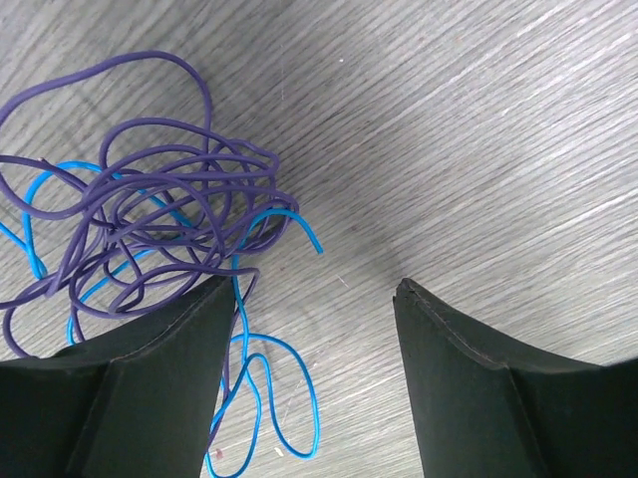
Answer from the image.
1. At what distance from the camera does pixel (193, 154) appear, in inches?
It's 5.1 in away.
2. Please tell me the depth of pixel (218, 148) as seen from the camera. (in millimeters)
That's 127 mm.
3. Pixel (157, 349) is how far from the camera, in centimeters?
8.1 cm or so.
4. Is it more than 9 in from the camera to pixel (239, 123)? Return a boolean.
false
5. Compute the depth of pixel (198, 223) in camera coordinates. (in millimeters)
The depth is 141 mm.
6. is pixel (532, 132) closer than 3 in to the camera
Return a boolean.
false
